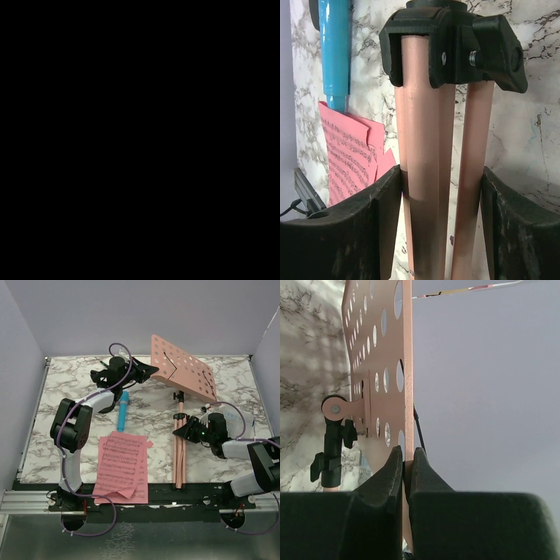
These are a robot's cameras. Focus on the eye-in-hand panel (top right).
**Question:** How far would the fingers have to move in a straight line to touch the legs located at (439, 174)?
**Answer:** The gap is 39 mm.

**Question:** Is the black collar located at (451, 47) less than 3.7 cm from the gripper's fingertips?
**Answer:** no

